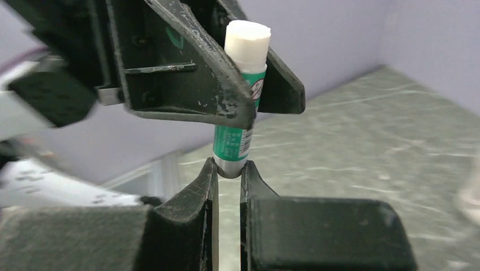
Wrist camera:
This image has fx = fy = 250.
end effector lateral offset to the glue stick ... right by 0.007 m
the glue stick depth along approach from the gripper tips ... 0.005 m
